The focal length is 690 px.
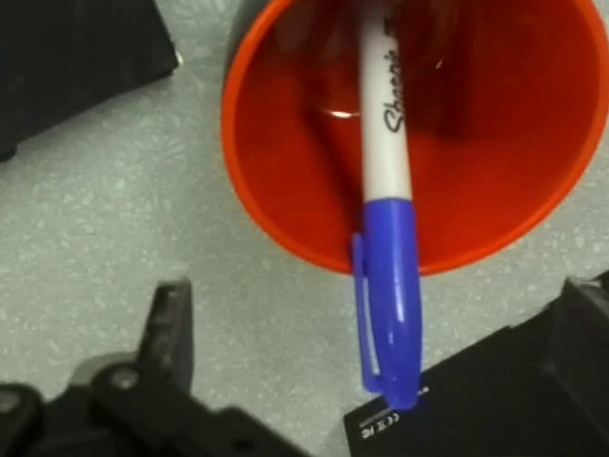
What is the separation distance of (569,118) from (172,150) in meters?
0.138

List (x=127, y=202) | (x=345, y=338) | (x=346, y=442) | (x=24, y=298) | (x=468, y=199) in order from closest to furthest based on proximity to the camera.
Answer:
(x=468, y=199) → (x=127, y=202) → (x=24, y=298) → (x=345, y=338) → (x=346, y=442)

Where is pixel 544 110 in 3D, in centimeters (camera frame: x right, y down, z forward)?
(5.9, -2.9, 17.8)

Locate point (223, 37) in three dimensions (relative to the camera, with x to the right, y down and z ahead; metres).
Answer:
(-0.028, -0.065, 0.231)

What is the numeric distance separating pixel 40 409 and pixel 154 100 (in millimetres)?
154

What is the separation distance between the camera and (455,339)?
319mm

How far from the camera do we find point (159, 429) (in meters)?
0.098

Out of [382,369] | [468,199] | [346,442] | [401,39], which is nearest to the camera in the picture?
[382,369]

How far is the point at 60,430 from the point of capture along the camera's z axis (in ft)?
0.354

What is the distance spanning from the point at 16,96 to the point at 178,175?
0.241ft

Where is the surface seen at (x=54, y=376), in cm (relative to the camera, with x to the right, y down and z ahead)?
(-11.5, 6.8, 31.0)

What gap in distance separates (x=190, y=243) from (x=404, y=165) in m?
0.122

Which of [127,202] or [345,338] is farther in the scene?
[345,338]

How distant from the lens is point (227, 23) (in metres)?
0.228

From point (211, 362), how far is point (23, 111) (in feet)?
0.510

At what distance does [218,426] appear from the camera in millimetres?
95

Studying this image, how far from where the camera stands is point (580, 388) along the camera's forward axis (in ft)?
0.508

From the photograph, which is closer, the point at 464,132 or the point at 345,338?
the point at 464,132

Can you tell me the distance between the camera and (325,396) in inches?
13.12

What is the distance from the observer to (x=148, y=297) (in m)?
0.289

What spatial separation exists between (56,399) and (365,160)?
0.328 ft

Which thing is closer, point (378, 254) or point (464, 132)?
point (378, 254)

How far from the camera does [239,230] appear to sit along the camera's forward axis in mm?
275
